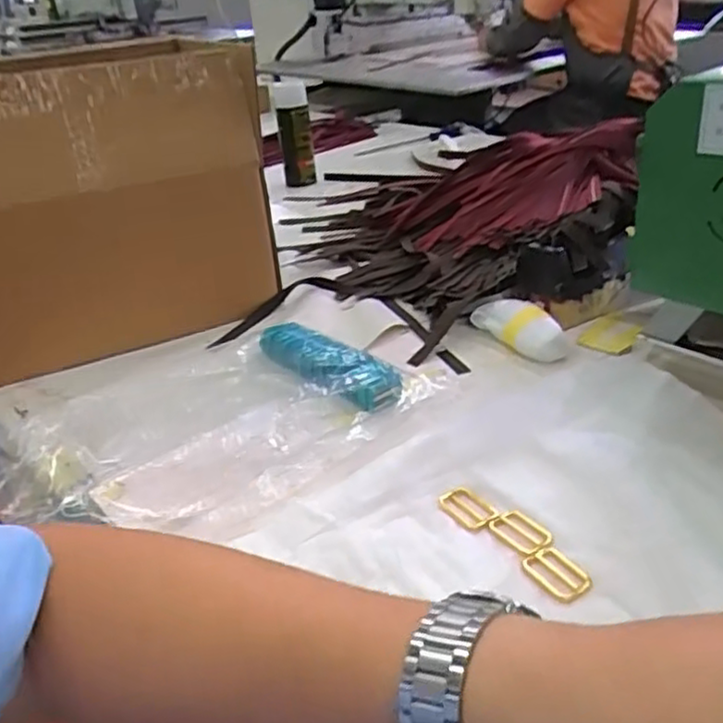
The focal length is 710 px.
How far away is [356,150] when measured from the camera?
1.648 meters

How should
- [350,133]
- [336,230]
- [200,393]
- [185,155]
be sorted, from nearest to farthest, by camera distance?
[200,393] < [185,155] < [336,230] < [350,133]

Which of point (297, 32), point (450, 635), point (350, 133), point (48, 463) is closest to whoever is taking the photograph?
point (450, 635)

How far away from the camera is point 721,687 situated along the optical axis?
17.9 cm

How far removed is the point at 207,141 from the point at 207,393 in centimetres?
30.6

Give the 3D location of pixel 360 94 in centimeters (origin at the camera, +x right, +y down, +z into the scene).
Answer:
(-0.4, -73.7, 197.3)

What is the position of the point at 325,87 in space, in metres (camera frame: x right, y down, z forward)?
(-0.118, -0.908, 2.366)

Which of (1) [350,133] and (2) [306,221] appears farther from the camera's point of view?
(1) [350,133]

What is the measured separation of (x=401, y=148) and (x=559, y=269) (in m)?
0.878

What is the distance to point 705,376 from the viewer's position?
67.4 cm

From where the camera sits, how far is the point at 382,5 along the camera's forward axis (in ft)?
7.567

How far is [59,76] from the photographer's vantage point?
785 mm

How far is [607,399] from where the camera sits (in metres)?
0.637

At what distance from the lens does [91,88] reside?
0.750 m

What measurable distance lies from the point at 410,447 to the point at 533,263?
0.322 meters

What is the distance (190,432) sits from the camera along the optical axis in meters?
0.681

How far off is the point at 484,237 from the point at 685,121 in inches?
19.96

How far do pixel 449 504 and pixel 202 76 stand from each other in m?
0.556

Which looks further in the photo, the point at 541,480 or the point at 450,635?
the point at 541,480

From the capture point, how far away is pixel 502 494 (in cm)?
58.0

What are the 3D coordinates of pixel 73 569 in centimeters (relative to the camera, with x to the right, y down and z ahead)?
(-12.0, 8.7, 29.8)

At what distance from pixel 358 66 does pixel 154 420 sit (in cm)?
167.3

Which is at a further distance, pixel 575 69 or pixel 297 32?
pixel 297 32
